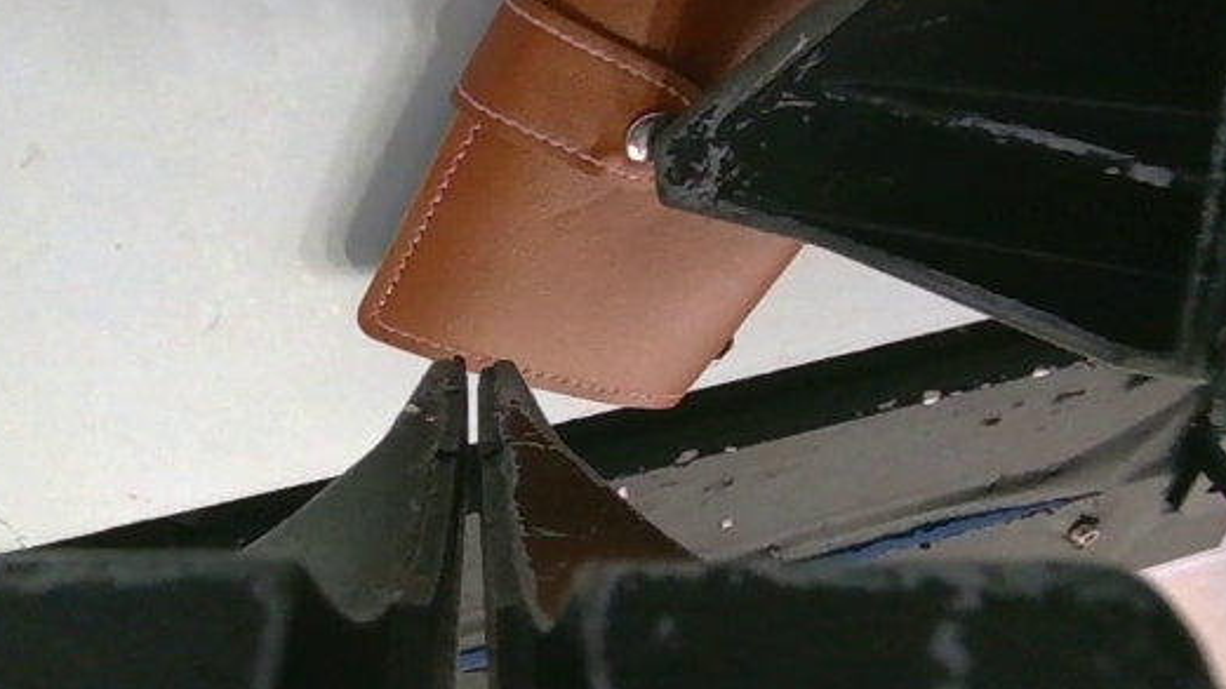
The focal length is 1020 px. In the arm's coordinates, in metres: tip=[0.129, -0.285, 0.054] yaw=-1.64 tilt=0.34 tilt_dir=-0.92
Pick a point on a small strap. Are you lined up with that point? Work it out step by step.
Small strap: pixel (554, 81)
Going straight down, the gripper lands at: (421, 253)
Offset right in the image ≈ 0.021 m
Offset up in the image ≈ 0.034 m
Image right, in the arm's axes = (cos(yaw), sin(yaw)) = (cos(-1.64), sin(-1.64)) = (-0.069, -0.998)
Image up, in the arm's axes = (-sin(yaw), cos(yaw)) = (0.998, -0.069)
Move = offset right × image right + offset up × image up = 0.021 × (-0.069, -0.998) + 0.034 × (0.998, -0.069) = (0.032, -0.023) m
Goal = tip + move = (0.129, -0.285) + (0.032, -0.023) = (0.161, -0.308) m
Distance to move = √(0.032² + (-0.023)²) = 0.039 m
Lined up (within 0.02 m)? 0.039 ≥ 0.02, so no
